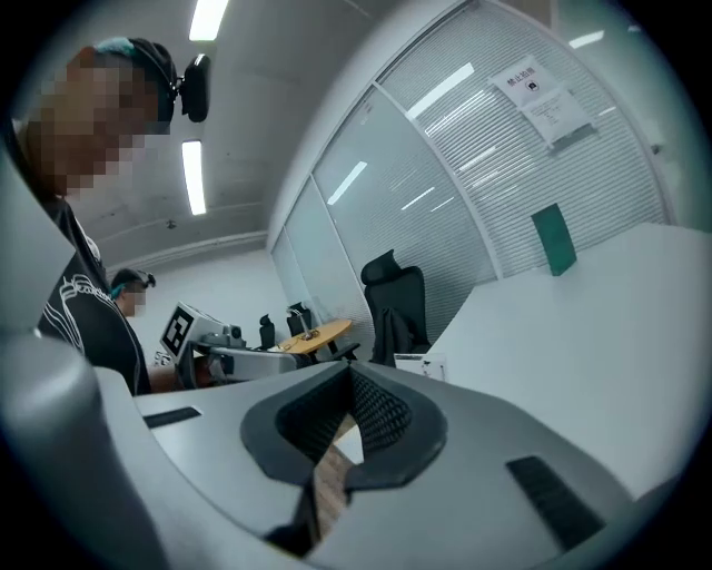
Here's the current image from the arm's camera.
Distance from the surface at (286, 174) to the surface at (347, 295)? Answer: 1.90 meters.
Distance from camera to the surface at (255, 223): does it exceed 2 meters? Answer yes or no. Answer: Yes.
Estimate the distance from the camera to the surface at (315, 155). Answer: 1.51 meters.
